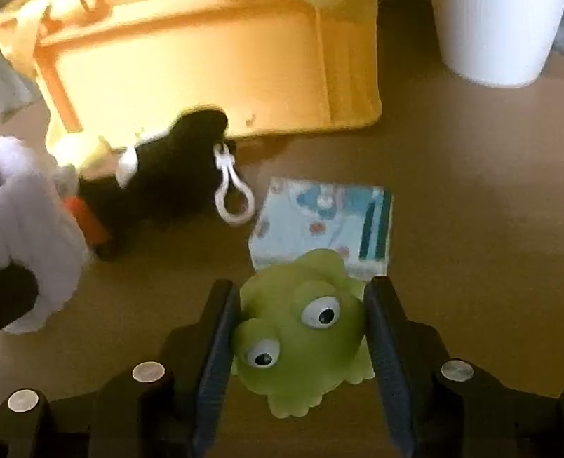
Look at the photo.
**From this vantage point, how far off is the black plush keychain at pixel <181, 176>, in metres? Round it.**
0.25 m

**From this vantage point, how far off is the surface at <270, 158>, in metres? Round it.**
0.31 m

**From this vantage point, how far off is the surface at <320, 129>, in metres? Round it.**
0.31 m

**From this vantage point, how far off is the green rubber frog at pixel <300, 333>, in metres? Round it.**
0.11 m

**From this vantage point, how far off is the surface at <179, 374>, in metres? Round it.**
0.09 m

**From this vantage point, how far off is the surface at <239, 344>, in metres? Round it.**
0.11 m

